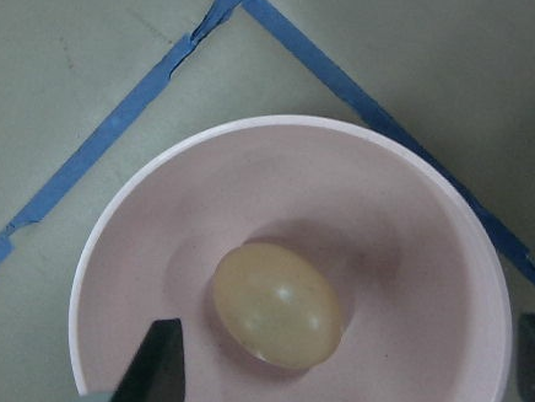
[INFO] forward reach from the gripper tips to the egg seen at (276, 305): 53 mm
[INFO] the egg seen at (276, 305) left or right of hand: left
